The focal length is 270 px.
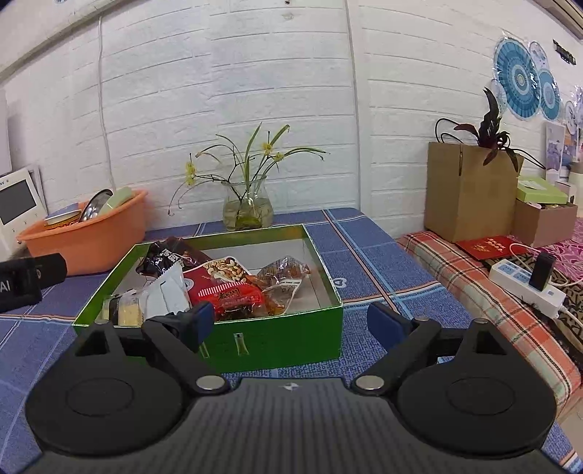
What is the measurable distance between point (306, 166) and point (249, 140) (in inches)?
6.10

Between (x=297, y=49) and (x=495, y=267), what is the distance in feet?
2.216

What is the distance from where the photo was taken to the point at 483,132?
540 millimetres

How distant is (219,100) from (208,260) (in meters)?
0.420

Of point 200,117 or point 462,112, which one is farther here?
point 462,112

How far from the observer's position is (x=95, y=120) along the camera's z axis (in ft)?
1.784

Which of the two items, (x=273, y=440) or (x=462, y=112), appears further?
(x=462, y=112)

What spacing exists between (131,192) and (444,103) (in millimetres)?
851

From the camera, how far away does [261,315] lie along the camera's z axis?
0.283 metres

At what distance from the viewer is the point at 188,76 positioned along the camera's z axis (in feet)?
1.795

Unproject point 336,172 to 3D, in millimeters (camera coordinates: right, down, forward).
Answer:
(114, -165, 685)

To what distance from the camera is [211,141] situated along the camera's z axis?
2.031ft

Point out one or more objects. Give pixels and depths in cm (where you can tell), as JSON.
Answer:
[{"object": "orange basin", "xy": [87, 233], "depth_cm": 39.8}, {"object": "glass vase", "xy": [247, 208]}, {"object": "white packet", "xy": [166, 295], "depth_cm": 27.7}, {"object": "red nut packet", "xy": [226, 287], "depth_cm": 30.0}, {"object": "red booklet", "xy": [488, 246], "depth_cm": 57.8}, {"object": "power strip", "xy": [525, 282]}]

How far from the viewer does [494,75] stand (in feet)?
1.955

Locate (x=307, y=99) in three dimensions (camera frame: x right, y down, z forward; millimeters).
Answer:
(36, -336, 606)

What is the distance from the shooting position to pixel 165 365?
6.4 centimetres

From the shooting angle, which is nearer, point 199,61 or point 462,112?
point 199,61

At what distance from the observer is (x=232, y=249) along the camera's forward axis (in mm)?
417
